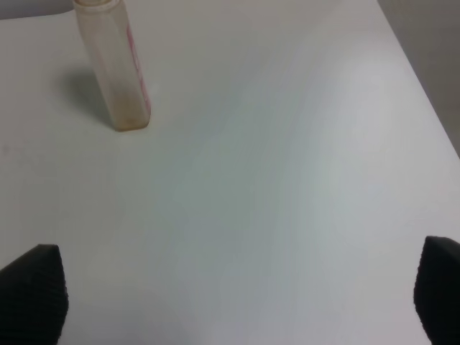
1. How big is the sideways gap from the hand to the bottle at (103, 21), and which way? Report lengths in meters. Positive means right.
-0.106
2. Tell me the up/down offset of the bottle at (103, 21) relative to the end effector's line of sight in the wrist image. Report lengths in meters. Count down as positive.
-0.054
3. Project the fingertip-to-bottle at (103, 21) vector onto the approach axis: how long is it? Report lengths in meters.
0.282
